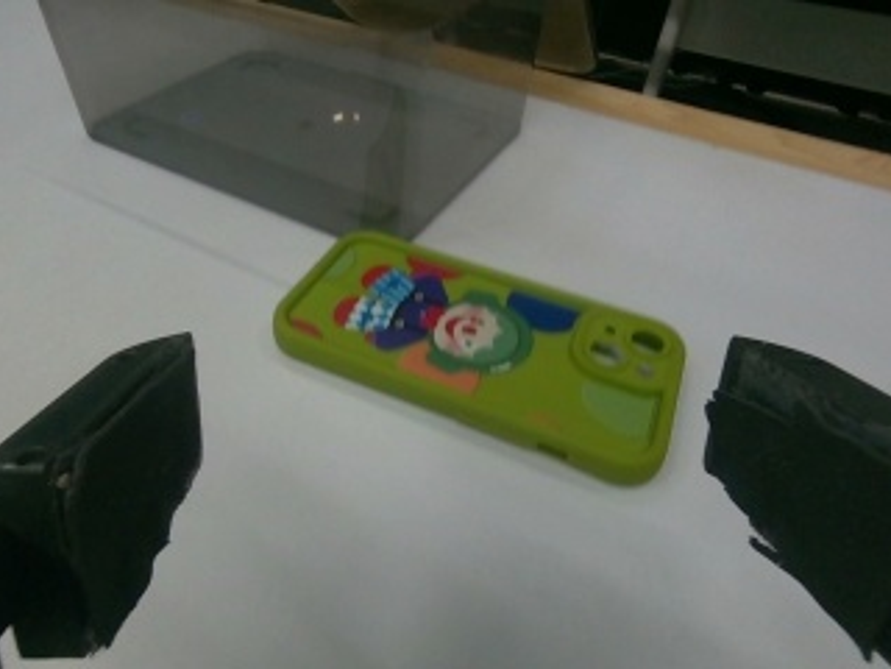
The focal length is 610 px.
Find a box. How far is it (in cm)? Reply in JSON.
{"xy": [341, 118], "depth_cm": 24.8}
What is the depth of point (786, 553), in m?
0.07
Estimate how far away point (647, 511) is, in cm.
19.6
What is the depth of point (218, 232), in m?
0.29
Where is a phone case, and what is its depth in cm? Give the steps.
Position in the image: (549, 369)
Edges: (296, 287), (671, 412)
Size in pixels = sqrt((671 - 296)^2 + (412 - 287)^2) = 395 px
True size: about 14.8 cm
Distance = focal length * true size / size in pixels = 610 * 14.8 / 395 = 22.9 cm
